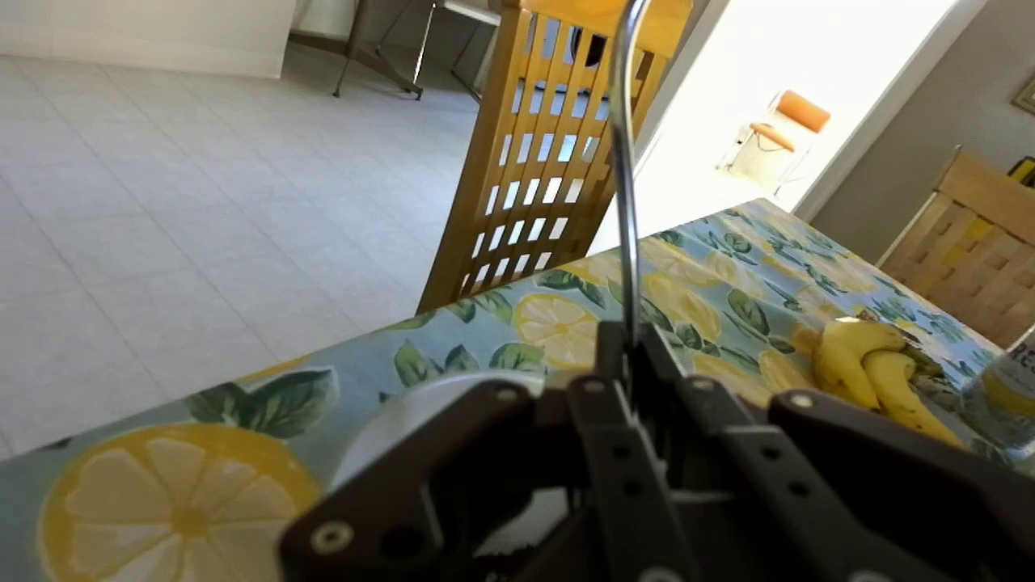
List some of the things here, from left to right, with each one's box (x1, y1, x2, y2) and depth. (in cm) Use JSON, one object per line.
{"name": "wooden chair", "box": [418, 0, 691, 312], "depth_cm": 85.8}
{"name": "orange and white chair", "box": [720, 91, 830, 188], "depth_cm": 459.3}
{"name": "yellow banana", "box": [813, 318, 905, 411], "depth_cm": 45.3}
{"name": "yellow banana", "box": [862, 351, 965, 449], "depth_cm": 47.1}
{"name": "wooden chair", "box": [879, 149, 1035, 348], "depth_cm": 116.6}

